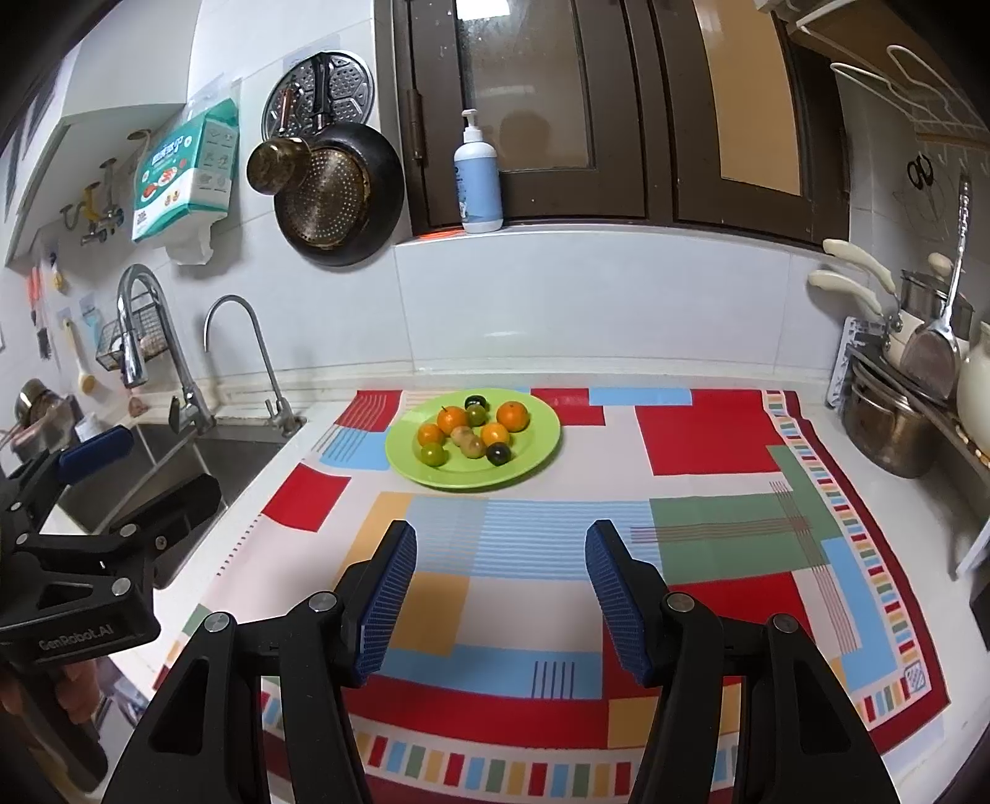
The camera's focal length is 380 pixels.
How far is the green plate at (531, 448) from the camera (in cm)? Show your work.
Actual size ≈ 21.6 cm
Opposite edges: (385, 449), (560, 429)
Size in pixels = √((560 - 385)² + (449 - 429)²) = 176 px
Depth = focal length × actual size / size in pixels = 380 × 21.6 / 176 = 46.6 cm
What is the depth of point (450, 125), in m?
0.437
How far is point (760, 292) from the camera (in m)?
0.437
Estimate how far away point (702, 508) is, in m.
0.347
